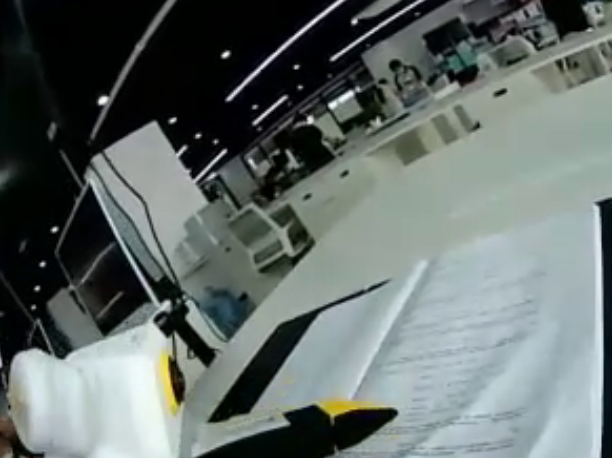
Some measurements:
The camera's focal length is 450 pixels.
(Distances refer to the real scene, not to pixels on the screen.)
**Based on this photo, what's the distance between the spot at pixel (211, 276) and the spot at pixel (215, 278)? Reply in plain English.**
Approximately 0.06 meters.

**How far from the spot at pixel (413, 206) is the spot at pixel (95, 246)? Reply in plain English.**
Straight line: 0.57 meters.

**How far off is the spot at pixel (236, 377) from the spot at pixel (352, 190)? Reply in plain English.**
Straight line: 2.28 meters.

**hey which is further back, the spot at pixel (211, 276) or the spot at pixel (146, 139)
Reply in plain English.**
The spot at pixel (146, 139) is farther.

